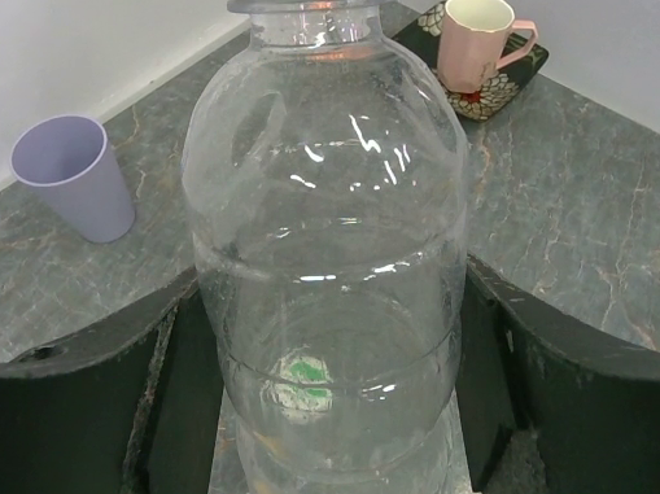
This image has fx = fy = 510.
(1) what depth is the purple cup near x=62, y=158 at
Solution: around 51.5 cm
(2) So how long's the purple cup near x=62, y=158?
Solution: around 13.5 cm
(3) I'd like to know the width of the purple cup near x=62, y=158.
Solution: around 8.5 cm
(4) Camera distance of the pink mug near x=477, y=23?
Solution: around 63.2 cm
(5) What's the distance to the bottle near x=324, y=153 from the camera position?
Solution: around 8.5 cm
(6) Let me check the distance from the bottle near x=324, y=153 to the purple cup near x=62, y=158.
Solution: around 51.9 cm
